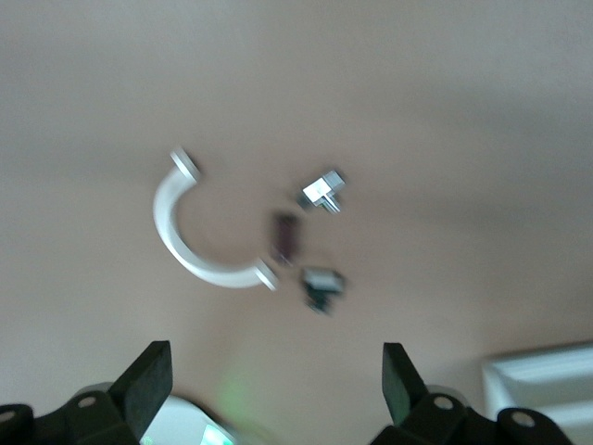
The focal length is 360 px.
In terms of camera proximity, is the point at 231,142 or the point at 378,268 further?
the point at 378,268

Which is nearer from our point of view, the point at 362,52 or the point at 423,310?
the point at 362,52

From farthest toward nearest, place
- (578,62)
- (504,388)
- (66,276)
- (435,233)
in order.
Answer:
(66,276) → (504,388) → (435,233) → (578,62)

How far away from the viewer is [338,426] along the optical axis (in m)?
0.635

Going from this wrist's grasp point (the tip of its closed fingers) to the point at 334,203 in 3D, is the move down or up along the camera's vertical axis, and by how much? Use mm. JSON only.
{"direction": "up", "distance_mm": 90}

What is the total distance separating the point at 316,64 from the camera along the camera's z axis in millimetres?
376

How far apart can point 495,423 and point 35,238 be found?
58.3 cm

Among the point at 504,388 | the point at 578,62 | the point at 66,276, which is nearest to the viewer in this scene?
the point at 578,62

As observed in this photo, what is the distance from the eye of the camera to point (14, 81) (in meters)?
0.404

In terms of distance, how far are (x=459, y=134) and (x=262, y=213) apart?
0.247 meters

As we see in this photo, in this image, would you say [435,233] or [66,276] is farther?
[66,276]

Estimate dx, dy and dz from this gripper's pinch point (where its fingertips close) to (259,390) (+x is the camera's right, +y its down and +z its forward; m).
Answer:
(-0.057, 0.216, 0.442)

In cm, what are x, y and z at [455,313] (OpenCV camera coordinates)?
(22.1, 12.4, 50.7)

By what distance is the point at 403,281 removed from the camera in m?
0.489

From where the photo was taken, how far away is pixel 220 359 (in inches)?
22.77

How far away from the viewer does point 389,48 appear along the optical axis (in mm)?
364

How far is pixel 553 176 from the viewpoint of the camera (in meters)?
0.411

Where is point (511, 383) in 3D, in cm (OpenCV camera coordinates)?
(30.9, 22.8, 51.7)

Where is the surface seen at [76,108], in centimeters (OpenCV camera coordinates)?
(-25.9, -13.6, 41.3)

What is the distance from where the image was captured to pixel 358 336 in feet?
1.764

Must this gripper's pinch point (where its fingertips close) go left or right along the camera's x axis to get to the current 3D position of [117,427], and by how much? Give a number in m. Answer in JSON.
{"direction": "left", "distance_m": 0.034}

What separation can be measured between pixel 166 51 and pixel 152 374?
35.7 centimetres

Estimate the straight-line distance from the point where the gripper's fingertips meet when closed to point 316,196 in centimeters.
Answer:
28.3

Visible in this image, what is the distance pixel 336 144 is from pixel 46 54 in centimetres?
33.3

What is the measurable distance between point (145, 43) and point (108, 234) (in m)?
0.251

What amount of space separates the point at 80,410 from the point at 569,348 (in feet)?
2.064

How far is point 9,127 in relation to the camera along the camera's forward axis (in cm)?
42.9
